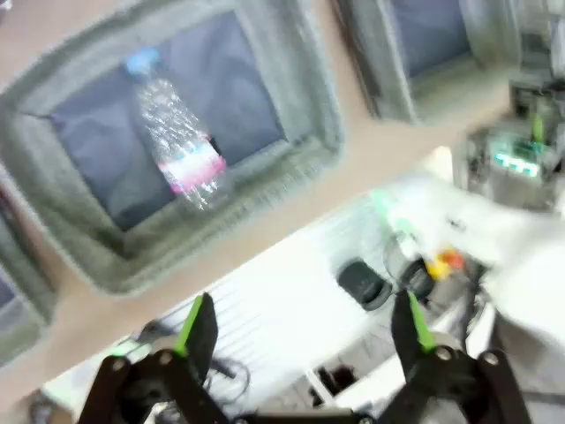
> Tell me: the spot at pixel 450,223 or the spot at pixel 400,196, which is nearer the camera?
spot at pixel 450,223
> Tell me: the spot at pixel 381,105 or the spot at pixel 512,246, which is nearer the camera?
spot at pixel 381,105
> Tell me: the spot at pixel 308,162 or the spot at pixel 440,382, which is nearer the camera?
spot at pixel 440,382
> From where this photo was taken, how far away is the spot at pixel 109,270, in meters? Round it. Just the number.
0.27
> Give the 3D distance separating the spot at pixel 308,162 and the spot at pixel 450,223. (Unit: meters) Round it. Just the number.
0.37
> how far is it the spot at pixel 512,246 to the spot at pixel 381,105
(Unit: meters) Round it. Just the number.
0.32
